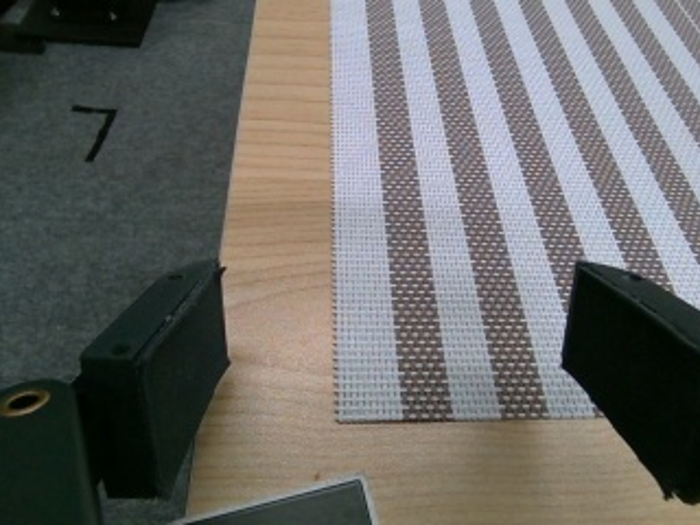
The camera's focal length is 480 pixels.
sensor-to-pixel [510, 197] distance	143mm
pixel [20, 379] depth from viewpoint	733mm
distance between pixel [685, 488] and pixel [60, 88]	1319mm
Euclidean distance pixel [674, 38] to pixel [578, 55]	52mm
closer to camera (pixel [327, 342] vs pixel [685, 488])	pixel [685, 488]
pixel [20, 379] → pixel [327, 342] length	815mm
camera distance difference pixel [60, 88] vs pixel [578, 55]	902mm
